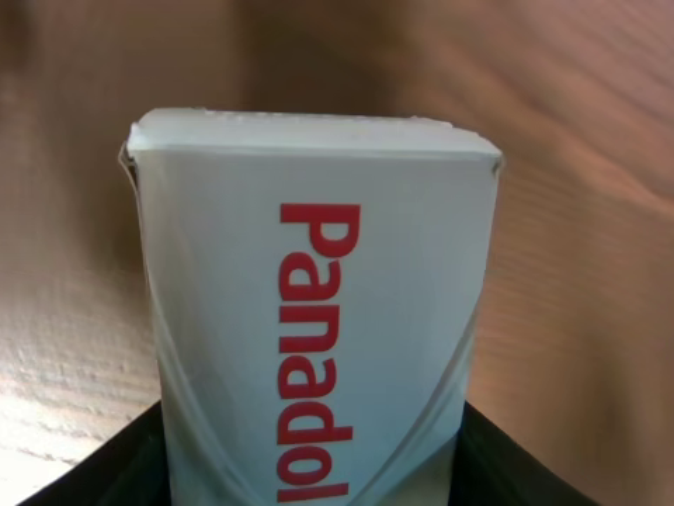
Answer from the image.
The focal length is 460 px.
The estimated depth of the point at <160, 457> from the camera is 0.08 m.
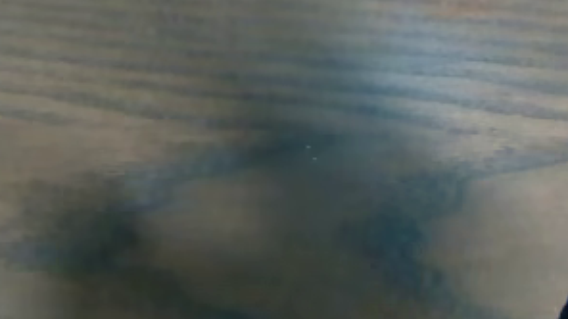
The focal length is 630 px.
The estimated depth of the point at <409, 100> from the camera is 0.21 m.
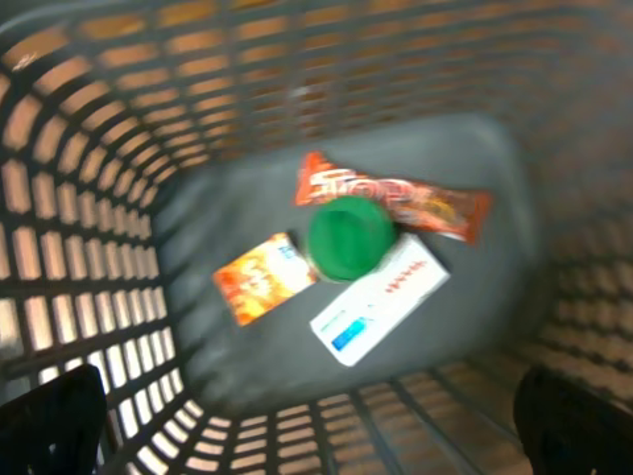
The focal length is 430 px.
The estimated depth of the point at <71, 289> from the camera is 0.24 m.
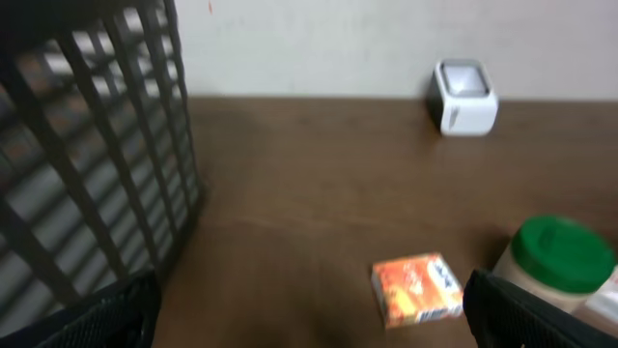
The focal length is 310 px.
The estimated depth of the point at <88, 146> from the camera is 0.18 m.
